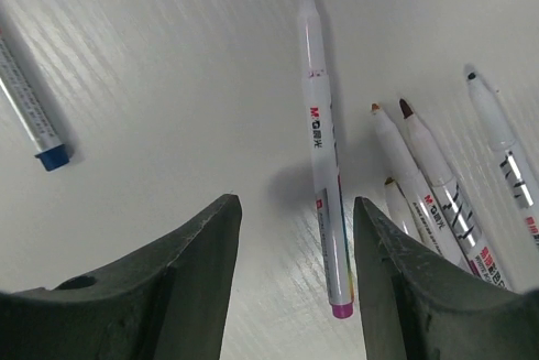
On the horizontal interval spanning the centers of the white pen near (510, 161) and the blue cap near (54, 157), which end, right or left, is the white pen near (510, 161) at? right
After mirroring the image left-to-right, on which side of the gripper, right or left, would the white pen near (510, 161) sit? left
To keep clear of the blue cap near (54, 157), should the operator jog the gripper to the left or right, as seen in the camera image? right
